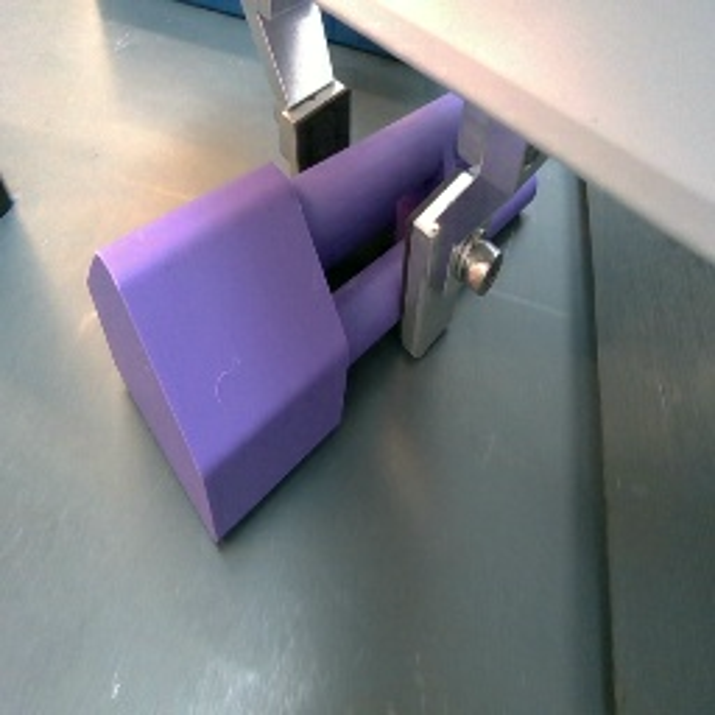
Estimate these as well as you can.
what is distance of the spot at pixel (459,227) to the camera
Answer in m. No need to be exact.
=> about 0.12m
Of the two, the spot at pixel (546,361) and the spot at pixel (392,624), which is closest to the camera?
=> the spot at pixel (392,624)
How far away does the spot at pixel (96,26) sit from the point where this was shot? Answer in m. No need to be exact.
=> about 0.23m
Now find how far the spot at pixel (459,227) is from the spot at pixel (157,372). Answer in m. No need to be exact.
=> about 0.08m
